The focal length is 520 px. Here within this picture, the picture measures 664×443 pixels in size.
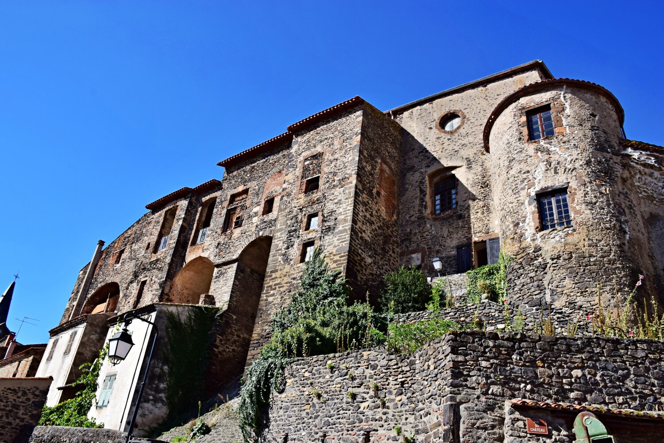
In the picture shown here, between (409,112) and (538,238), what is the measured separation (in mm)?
11100

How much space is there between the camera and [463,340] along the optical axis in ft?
30.4

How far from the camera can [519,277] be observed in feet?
46.0

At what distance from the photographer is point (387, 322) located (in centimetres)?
1460

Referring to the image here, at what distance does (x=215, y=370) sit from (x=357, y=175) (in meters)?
8.53

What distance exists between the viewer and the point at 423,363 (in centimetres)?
994

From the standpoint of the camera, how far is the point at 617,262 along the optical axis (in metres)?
12.9

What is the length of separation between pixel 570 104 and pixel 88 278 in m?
28.4

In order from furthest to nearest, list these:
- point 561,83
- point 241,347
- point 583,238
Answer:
point 241,347, point 561,83, point 583,238

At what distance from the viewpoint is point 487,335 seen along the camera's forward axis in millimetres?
9352

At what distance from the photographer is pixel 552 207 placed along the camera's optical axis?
14250 mm

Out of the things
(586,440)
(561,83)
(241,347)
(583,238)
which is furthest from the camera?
(241,347)

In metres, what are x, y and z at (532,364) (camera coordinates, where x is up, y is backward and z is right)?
(-2.51, -9.06, 3.51)

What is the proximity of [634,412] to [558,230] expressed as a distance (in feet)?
20.4

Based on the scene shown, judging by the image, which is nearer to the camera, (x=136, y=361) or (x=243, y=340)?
(x=136, y=361)

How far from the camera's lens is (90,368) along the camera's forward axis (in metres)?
18.6

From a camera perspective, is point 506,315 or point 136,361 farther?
point 136,361

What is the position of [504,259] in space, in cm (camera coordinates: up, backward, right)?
(-110, -1483, 496)

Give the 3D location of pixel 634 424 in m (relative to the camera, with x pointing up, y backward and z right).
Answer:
(-3.27, -8.34, 4.87)

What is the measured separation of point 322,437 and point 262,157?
633 inches

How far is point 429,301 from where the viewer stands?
632 inches

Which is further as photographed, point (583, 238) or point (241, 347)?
point (241, 347)

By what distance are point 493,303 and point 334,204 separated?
6.83 m
